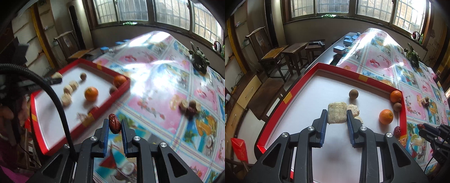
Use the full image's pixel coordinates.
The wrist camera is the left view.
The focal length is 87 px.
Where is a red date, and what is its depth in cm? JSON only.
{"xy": [114, 123], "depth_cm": 11.5}
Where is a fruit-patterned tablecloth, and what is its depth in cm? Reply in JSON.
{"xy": [161, 79], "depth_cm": 23.1}
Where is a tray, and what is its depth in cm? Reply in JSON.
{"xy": [122, 88], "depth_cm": 19.5}
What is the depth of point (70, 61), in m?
1.36
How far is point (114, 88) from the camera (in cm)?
19.5
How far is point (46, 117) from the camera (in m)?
0.19
